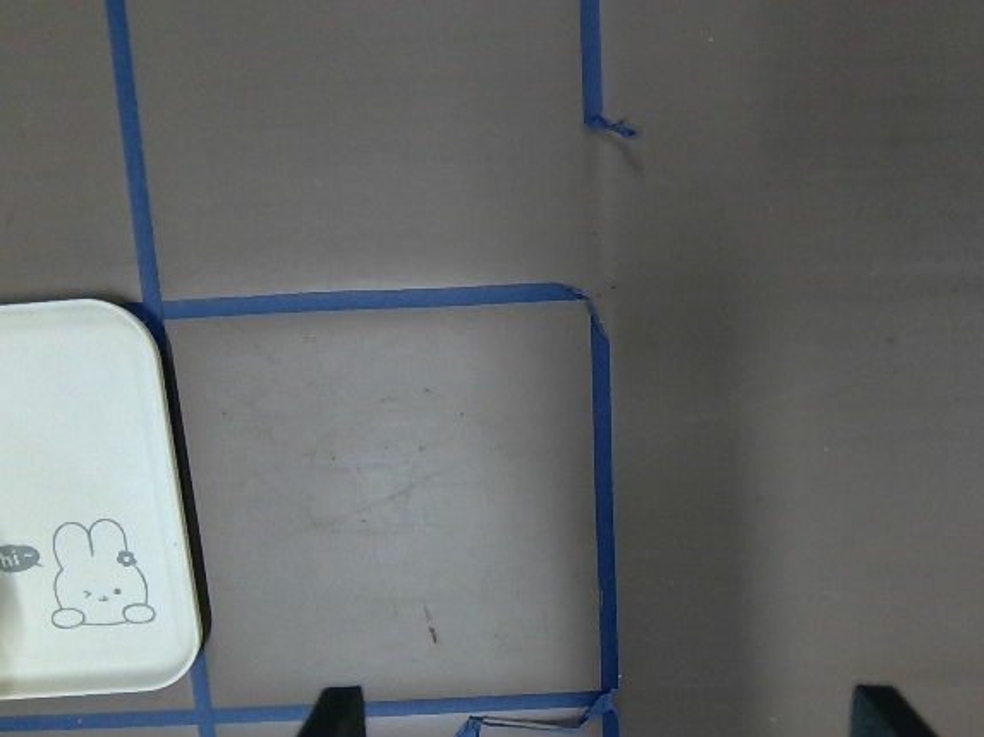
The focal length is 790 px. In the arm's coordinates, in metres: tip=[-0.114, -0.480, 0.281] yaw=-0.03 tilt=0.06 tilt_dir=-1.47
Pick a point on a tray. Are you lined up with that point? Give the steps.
Tray: at (105, 432)
Spot straight below the gripper: (572, 433)
Offset right in the picture ≈ -0.257 m
Offset up in the picture ≈ 0.004 m
Picture right, in the arm's axes = (cos(yaw), sin(yaw)) = (cos(-0.03), sin(-0.03)) = (1.000, -0.030)
Picture up, in the arm's axes = (-sin(yaw), cos(yaw)) = (0.030, 1.000)
Move = offset right · picture right + offset up · picture up = -0.257 · (1.000, -0.030) + 0.004 · (0.030, 1.000) = (-0.257, 0.012) m
Goal = tip + move = (-0.114, -0.480) + (-0.257, 0.012) = (-0.371, -0.468) m
Length of the move = √((-0.257)² + 0.012²) = 0.257 m
Lined up (within 0.02 m)? 0.257 ≥ 0.02, so no
